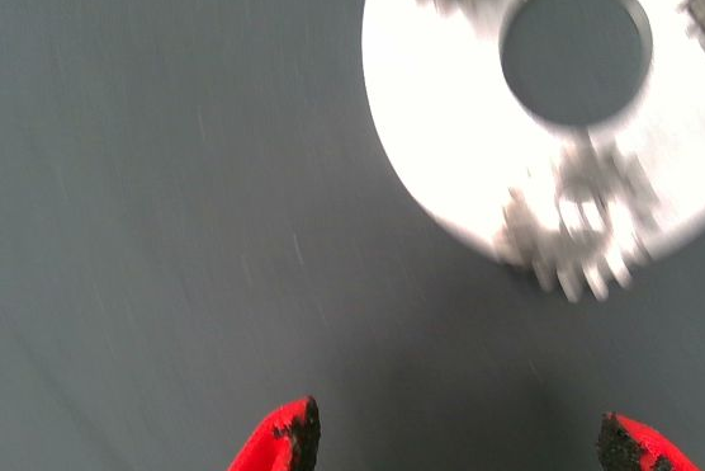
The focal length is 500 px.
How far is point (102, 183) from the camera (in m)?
0.151
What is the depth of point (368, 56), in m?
0.150
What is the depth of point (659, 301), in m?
0.177
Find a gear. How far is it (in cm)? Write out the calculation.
Pixel: (573, 234)
Edges: (519, 263), (651, 188)
Apparent size = sqrt((651 - 519)^2 + (263 - 188)^2) = 152 px
True size: about 4.9 cm
Distance = focal length * true size / apparent size = 500 * 4.9 / 152 = 16.1 cm
